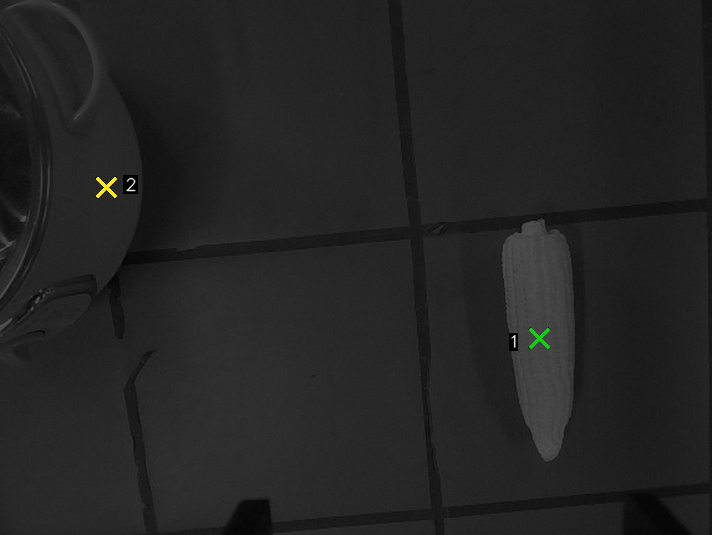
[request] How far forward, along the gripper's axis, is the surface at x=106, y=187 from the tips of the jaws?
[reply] around 218 mm
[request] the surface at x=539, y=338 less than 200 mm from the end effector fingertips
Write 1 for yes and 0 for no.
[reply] 0
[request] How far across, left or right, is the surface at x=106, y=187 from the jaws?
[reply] left 202 mm
